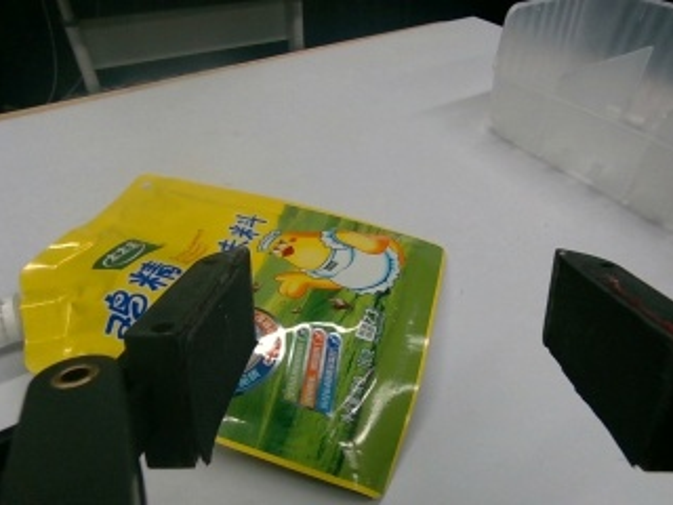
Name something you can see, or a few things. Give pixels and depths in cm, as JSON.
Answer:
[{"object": "pouch", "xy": [270, 316], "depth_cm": 20.3}]

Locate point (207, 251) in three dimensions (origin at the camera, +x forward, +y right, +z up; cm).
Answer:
(25.1, -7.0, 0.1)

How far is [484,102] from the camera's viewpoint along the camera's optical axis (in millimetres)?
420

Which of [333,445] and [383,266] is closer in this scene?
[333,445]

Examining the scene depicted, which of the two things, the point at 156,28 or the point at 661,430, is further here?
the point at 156,28

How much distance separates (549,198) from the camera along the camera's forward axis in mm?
310

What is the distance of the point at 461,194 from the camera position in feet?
1.023

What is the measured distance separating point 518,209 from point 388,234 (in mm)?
102

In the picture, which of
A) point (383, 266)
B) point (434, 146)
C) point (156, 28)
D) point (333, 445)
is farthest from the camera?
point (156, 28)

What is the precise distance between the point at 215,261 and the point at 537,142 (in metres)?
0.316

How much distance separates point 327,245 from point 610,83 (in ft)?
0.915

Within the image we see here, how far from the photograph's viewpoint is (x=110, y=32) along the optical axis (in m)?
1.457

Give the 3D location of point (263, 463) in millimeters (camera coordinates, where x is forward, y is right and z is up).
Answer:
(180, -28, -83)

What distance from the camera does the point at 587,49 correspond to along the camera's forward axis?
38.8 centimetres

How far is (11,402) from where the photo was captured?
199mm

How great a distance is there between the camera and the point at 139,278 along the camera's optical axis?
22.1 centimetres

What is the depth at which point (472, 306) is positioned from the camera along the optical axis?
0.240 meters

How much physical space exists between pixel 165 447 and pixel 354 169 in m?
0.283
